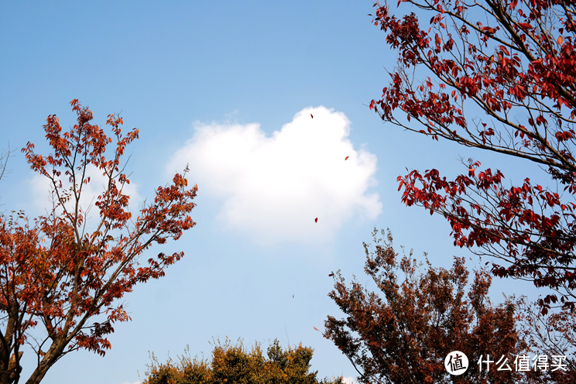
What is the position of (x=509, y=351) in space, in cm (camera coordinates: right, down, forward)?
(775, 556, 1316)

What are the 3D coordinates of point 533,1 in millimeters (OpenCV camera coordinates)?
(3978, -3076, 6094)

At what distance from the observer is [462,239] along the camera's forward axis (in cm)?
685

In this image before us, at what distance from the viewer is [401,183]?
22.3 ft

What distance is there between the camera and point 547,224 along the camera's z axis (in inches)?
242

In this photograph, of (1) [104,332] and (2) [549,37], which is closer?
(2) [549,37]

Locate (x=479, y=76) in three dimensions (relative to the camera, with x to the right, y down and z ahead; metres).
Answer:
(3.24, -1.96, 6.37)

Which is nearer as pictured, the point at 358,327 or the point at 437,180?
the point at 437,180

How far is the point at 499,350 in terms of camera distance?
42.7ft

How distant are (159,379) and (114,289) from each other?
391 inches

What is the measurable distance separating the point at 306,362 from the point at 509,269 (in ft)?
46.1

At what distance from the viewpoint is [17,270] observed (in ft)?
29.6

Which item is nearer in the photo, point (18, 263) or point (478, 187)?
point (478, 187)

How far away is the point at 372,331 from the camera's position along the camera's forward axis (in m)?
14.3

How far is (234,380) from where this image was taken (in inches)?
710

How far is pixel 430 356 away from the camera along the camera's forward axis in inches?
536

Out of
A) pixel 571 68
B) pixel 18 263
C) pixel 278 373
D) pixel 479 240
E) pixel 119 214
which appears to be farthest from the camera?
pixel 278 373

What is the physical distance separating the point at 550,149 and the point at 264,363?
16.9 m

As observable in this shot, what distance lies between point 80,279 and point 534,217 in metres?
10.6

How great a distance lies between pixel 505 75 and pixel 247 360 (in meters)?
17.1

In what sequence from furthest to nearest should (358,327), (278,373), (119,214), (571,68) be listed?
(278,373), (358,327), (119,214), (571,68)

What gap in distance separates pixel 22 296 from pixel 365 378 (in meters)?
11.6

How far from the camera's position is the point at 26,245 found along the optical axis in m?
9.12
